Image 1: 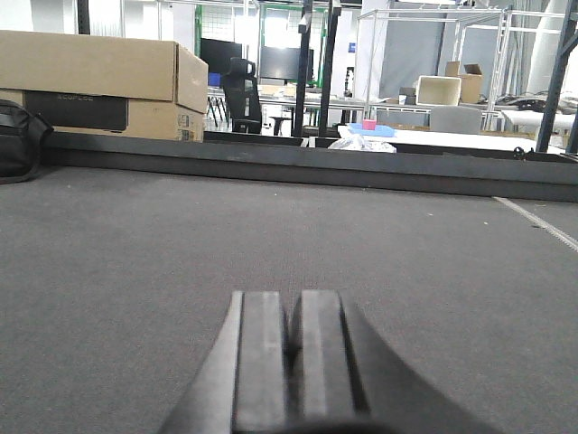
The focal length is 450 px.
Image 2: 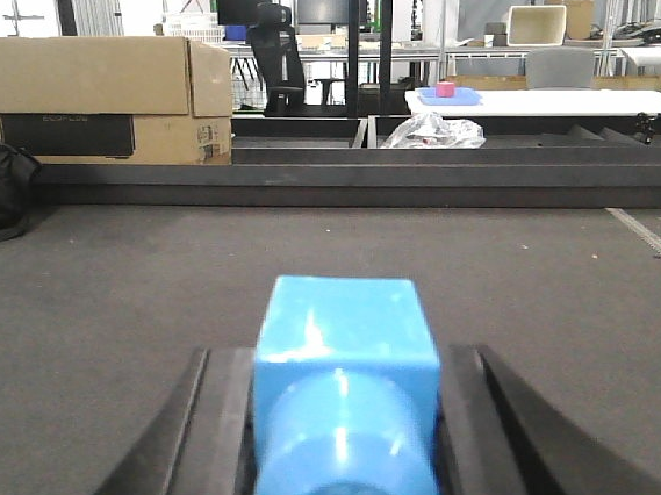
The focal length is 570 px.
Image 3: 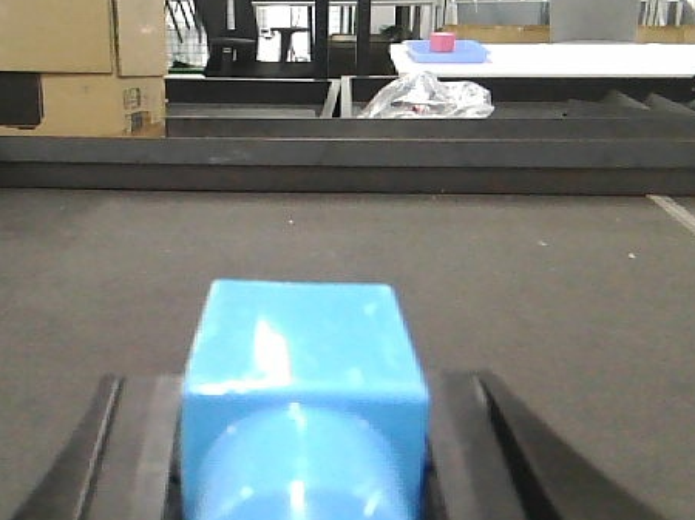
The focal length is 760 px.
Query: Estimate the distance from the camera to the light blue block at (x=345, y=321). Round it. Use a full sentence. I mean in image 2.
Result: The camera's distance to the light blue block at (x=345, y=321) comes out to 10 cm.
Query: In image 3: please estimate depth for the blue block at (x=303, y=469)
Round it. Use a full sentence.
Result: From where the picture was taken, the blue block at (x=303, y=469) is about 8 cm away.
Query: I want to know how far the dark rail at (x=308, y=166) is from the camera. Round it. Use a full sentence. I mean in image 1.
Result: From where the picture was taken, the dark rail at (x=308, y=166) is about 99 cm away.
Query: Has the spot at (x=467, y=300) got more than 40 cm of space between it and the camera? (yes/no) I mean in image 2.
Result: yes
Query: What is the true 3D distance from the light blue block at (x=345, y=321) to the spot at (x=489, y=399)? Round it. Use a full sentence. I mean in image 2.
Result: A string stretched from the light blue block at (x=345, y=321) to the spot at (x=489, y=399) would measure 3 cm.
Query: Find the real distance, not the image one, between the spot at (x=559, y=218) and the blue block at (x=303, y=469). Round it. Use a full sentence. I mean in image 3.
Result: Taking depth into account, the spot at (x=559, y=218) and the blue block at (x=303, y=469) are 93 cm apart.
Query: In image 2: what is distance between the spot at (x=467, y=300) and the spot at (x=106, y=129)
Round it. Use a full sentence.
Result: The real-world distance between the spot at (x=467, y=300) and the spot at (x=106, y=129) is approximately 70 cm.
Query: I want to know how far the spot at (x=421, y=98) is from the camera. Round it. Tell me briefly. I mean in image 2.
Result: The scene depth at the spot at (x=421, y=98) is 227 cm.
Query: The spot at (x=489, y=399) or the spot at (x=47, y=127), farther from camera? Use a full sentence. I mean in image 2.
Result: Of the spot at (x=489, y=399) and the spot at (x=47, y=127), the more distant from the viewpoint is the spot at (x=47, y=127).
